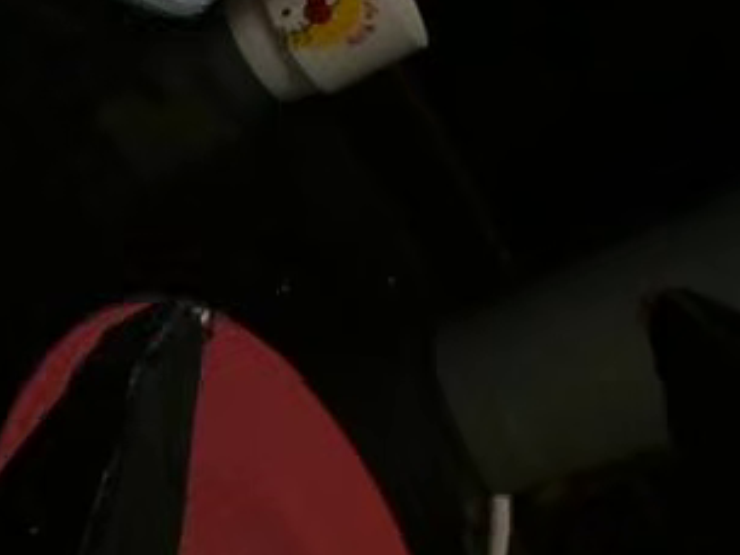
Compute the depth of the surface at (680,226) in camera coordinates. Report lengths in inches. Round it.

22 in.

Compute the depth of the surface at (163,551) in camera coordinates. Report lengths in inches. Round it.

4 in.

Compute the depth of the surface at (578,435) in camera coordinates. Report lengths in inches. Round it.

22 in.

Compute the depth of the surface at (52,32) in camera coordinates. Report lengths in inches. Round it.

13 in.

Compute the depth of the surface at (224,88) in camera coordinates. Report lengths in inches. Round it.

18 in.

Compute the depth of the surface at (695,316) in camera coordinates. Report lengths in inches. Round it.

4 in.

